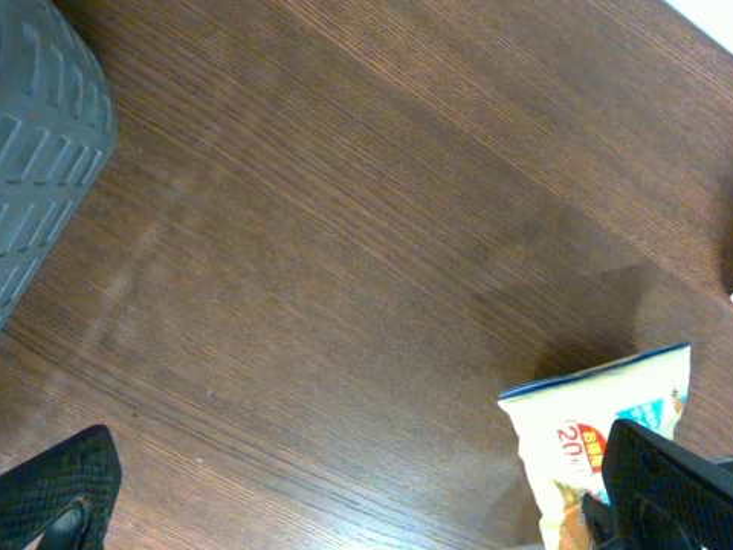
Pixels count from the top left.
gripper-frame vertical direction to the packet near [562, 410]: down
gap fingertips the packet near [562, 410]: 258 millimetres
